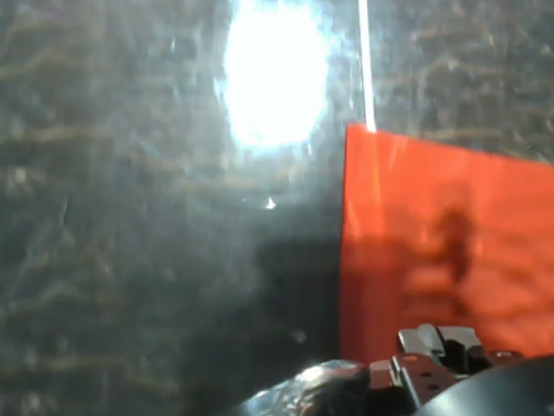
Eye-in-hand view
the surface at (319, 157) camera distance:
399mm
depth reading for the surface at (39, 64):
394mm
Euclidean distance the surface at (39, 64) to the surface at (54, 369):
199mm
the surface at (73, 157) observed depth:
400mm
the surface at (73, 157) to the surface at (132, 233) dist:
61mm
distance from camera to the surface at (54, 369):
412mm
